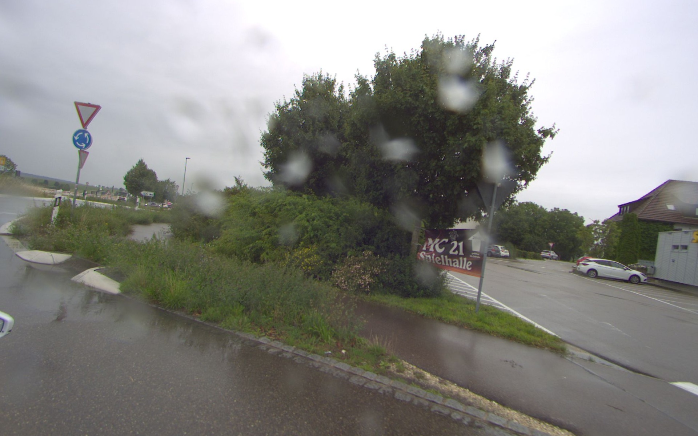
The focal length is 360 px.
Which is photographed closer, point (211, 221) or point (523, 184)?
point (523, 184)

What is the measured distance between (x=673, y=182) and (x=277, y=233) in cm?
5632

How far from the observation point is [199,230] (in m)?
13.2

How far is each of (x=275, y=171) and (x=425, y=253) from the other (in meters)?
7.02

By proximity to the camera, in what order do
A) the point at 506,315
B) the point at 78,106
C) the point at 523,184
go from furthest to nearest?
the point at 78,106
the point at 523,184
the point at 506,315

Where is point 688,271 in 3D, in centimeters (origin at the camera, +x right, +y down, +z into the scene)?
(2295, 287, 2434)

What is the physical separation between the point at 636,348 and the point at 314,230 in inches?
297

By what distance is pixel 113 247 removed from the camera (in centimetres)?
651

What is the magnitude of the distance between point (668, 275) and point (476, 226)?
28.7 metres

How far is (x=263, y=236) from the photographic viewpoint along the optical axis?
10.4 meters

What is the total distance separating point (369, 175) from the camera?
8.60m

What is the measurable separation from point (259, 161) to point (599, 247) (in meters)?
29.3

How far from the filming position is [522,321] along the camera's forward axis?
7053 mm

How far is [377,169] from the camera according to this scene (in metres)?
8.84

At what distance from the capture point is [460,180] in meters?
7.91

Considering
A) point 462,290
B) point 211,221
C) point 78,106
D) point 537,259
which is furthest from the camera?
point 537,259

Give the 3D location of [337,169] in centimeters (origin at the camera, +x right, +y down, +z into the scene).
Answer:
(-56, -231, 1489)

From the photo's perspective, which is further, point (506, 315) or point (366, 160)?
point (366, 160)

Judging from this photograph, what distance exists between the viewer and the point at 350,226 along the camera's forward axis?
10.5 m

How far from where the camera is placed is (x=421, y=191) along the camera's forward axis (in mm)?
8086

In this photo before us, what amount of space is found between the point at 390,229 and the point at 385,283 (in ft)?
6.84

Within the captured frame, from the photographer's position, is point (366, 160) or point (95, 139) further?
point (95, 139)

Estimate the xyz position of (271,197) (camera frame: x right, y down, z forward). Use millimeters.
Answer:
(-2399, -873, 10839)
